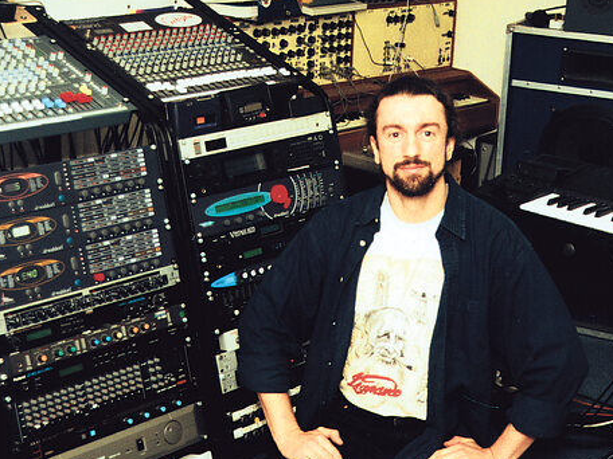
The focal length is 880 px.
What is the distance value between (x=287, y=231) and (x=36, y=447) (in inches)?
36.7

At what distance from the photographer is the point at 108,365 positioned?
239cm

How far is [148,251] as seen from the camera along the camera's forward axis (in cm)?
243

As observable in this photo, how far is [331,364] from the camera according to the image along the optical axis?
6.51 feet

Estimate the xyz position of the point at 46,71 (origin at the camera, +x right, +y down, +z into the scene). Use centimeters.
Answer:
(-72, -44, 247)

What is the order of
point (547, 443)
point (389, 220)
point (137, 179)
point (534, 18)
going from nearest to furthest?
point (389, 220) < point (137, 179) < point (547, 443) < point (534, 18)

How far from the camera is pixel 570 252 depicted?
8.38ft

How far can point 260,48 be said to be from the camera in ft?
9.36

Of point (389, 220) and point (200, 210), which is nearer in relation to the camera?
point (389, 220)

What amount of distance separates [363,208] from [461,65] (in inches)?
98.0

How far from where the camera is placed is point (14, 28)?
9.14ft

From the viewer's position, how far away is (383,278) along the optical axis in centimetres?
198

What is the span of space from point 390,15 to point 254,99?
5.09ft

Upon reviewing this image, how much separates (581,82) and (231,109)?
5.18ft

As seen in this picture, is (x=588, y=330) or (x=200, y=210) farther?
(x=588, y=330)

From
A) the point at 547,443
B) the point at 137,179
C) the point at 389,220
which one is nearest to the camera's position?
the point at 389,220

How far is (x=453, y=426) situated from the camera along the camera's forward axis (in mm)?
1951

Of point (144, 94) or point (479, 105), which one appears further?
point (479, 105)

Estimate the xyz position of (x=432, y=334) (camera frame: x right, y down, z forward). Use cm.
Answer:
(28, 23, 192)

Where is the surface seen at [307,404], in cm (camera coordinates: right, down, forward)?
(0, 41, 205)

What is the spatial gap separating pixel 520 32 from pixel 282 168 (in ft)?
4.58

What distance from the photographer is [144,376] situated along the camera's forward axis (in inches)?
96.7

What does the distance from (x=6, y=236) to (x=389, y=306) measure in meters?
0.96
